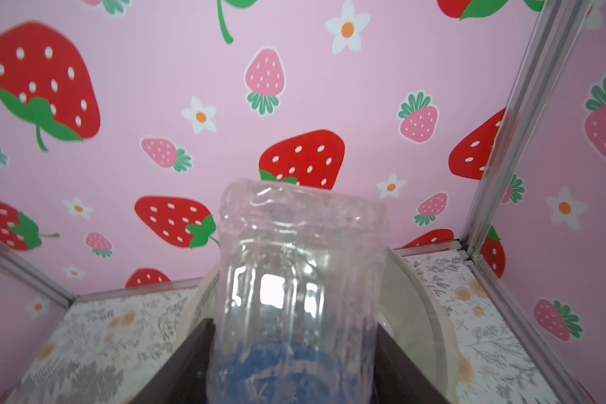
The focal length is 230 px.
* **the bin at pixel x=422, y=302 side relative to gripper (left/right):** Right.
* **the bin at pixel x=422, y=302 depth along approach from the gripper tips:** 4 in.
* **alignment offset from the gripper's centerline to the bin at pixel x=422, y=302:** Right: 5 in, then down: 4 in.
